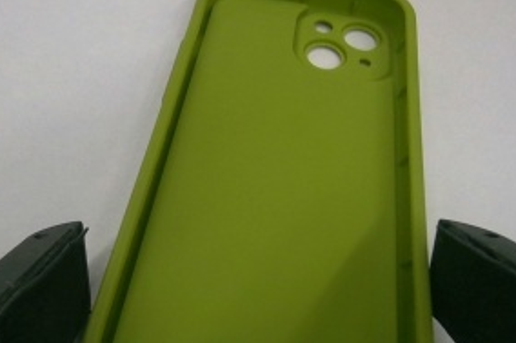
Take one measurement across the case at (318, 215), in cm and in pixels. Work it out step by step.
Actual span ~ 7.1 cm
Edge pixels: (124, 215), (424, 215)
Span in the image = 424 - 124 = 300 px
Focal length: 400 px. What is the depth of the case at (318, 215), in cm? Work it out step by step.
Distance = focal length * actual span / span in the image = 400 * 7.1 / 300 = 9.5 cm
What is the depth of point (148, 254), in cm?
9.2
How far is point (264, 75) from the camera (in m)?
0.125
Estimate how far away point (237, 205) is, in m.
0.099
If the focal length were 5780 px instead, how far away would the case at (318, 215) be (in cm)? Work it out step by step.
Distance = focal length * actual span / span in the image = 5780 * 7.1 / 300 = 136.8 cm
